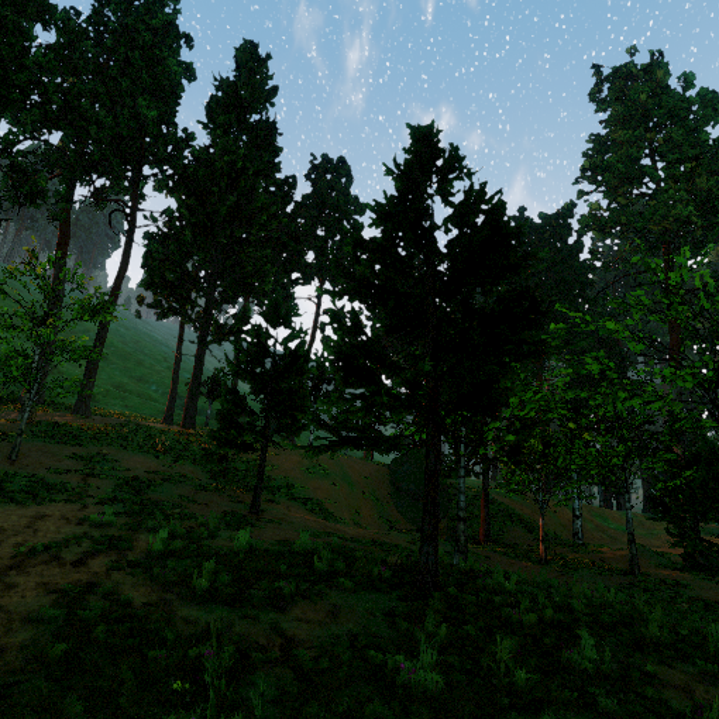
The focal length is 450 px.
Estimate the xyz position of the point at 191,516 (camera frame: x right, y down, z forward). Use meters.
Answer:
(-5.14, 4.72, 13.49)

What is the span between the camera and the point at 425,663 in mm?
4957

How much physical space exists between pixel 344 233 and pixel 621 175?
3071 centimetres

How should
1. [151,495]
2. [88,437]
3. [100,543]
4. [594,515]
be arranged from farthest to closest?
[594,515] > [88,437] > [151,495] > [100,543]

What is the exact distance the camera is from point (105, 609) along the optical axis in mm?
5362

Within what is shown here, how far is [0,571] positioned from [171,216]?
31.7 m

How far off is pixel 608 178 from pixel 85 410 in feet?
182

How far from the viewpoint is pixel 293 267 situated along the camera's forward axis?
40.6m

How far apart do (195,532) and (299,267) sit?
32.5 metres

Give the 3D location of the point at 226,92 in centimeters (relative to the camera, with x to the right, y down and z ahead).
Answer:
(-1068, -2129, 3420)

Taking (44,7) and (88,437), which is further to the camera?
(44,7)

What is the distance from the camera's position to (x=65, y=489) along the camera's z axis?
14.6 m

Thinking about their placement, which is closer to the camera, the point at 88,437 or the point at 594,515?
the point at 88,437

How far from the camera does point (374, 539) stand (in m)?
17.9

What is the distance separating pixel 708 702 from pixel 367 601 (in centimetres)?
436

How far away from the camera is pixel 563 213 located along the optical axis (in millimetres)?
59424

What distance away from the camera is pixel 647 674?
6420 mm

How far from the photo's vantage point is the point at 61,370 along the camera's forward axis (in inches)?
1599

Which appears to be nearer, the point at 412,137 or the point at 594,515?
the point at 412,137

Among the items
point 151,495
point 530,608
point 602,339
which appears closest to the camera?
point 530,608

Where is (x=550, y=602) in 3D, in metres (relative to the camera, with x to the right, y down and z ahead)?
(3.25, 4.17, 8.27)

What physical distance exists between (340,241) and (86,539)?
38.4 metres

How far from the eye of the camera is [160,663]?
4312 millimetres
